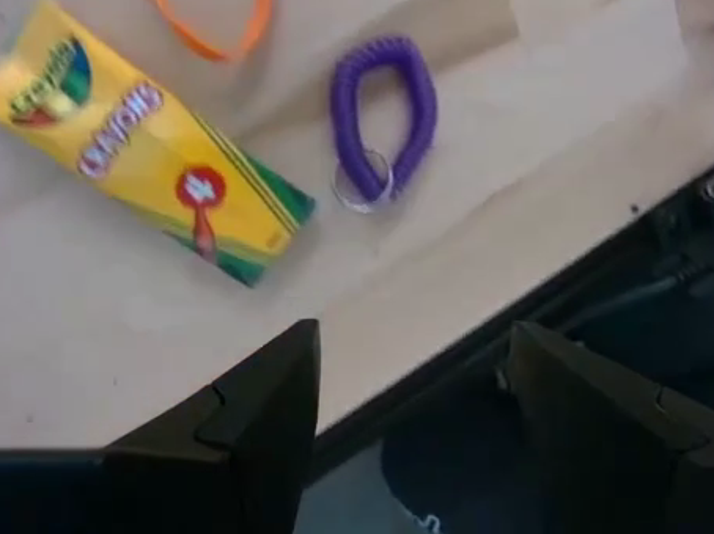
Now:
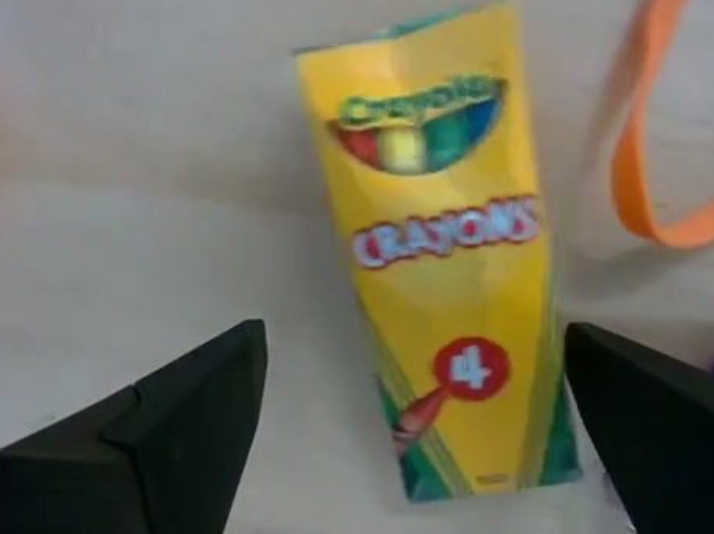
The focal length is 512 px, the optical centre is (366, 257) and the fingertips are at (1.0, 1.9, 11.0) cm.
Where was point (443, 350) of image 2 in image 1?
[176, 188]
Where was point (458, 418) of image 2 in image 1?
[222, 219]
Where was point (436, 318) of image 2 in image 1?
[156, 175]
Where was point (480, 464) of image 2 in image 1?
[259, 235]
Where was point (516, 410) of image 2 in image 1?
[246, 191]
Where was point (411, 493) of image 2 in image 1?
[247, 283]
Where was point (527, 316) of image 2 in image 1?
[201, 140]
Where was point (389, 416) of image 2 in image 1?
[190, 247]
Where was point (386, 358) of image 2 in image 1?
[155, 216]
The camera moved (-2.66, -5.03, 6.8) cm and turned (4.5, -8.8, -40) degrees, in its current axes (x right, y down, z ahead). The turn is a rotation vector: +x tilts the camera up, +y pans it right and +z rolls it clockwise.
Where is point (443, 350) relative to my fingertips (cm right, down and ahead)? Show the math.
Same point in image 1: (176, 188)
Lens distortion: small
With the camera's turn undone = (176, 188) rotated by (-4.5, 8.8, 40) degrees = (328, 152)
Parallax in y = 152 − 350 = -198 px
Pixels from centre = 152 − 257 = -105 px
Depth = (focal length × move down − pixels from centre × move ahead) ÷ parallax = (512 × (-5.03) − (-105) × 6.8) ÷ (-198) = (-2575.36 − (-714)) ÷ (-198) = -1861.36 ÷ (-198) = 9.4 cm
Right of the camera = (x − centre x) × depth ÷ focal length = (443 − 366) × 9.4 ÷ 512 = 1.4 cm
Down from the camera = (y − centre y) × depth ÷ focal length = (350 − 257) × 9.4 ÷ 512 = 1.7 cm
From the fingertips = (right, down, depth) − fingertips = (1.4, 1.7, 9.4) − (1.0, 1.9, 11.0) = (0.4, -0.2, -1.6) cm
Between the fingers? yes
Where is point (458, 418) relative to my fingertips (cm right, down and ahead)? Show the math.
Same point in image 1: (222, 219)
Lens distortion: small
With the camera's turn undone = (222, 219) rotated by (-4.5, 8.8, 40) degrees = (341, 202)
Parallax in y = 202 − 418 = -216 px
Pixels from centre = 202 − 257 = -55 px
Depth = (focal length × move down − pixels from centre × move ahead) ÷ parallax = (512 × (-5.03) − (-55) × 6.8) ÷ (-216) = (-2575.36 − (-374)) ÷ (-216) = -2201.36 ÷ (-216) = 10.2 cm
Right of the camera = (x − centre x) × depth ÷ focal length = (458 − 366) × 10.2 ÷ 512 = 1.8 cm
Down from the camera = (y − centre y) × depth ÷ focal length = (418 − 257) × 10.2 ÷ 512 = 3.2 cm
From the fingertips = (right, down, depth) − fingertips = (1.8, 3.2, 10.2) − (1.0, 1.9, 11.0) = (0.8, 1.3, -0.8) cm
Between the fingers? maybe
